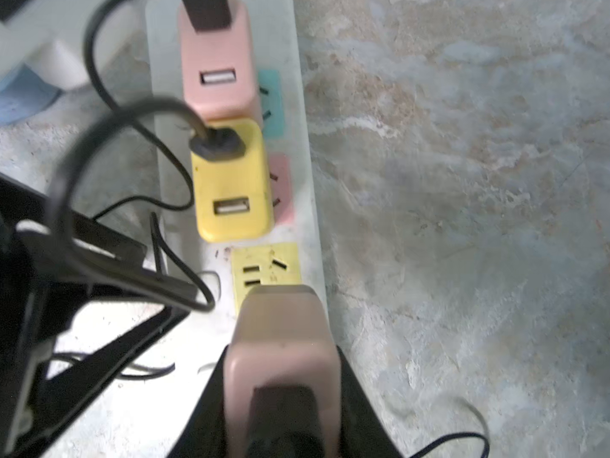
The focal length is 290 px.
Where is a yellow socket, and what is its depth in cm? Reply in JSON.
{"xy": [266, 266], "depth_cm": 14.5}
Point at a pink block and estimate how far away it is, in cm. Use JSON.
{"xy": [217, 70], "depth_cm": 10.0}
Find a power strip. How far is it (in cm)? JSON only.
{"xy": [276, 45], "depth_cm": 15.2}
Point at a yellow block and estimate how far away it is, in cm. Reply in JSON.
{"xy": [232, 181], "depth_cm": 9.8}
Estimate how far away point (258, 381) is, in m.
0.063
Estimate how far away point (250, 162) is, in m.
0.100
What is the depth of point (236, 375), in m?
0.063
